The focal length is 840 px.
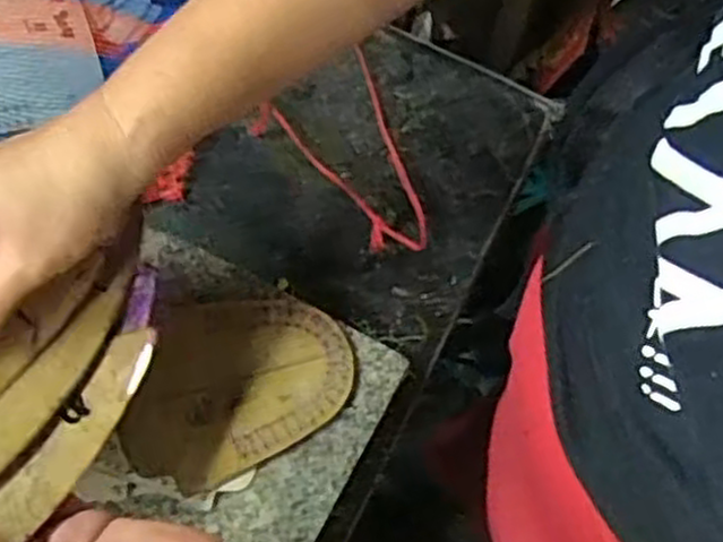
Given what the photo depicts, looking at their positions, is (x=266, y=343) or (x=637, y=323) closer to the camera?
(x=637, y=323)

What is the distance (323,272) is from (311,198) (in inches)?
1.83

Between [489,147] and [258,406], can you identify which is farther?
[489,147]

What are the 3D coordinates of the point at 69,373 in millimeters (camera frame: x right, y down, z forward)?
(-129, 46, 364)

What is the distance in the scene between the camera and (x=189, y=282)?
454 mm

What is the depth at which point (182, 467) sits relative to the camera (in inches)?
16.30

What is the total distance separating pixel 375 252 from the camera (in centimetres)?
48.4

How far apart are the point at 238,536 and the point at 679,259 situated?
24.9 centimetres

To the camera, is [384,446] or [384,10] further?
[384,446]

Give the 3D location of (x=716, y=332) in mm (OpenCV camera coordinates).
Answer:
(107, 18, 260)

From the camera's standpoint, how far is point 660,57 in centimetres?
46.1

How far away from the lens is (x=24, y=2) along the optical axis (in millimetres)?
497

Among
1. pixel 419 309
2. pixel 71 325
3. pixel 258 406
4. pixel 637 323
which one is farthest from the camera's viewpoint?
pixel 419 309

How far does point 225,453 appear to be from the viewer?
0.42m

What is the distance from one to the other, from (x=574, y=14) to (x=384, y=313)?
34.61 inches

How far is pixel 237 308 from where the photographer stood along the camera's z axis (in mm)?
451

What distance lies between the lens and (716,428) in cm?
24.2

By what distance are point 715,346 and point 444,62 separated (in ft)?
1.05

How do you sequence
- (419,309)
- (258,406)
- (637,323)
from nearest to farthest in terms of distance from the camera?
(637,323)
(258,406)
(419,309)

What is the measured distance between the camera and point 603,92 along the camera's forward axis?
478 mm

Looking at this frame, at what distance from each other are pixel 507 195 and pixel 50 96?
11.05 inches

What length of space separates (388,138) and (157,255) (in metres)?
0.16

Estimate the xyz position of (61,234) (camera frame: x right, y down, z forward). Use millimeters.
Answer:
(-117, -14, 322)
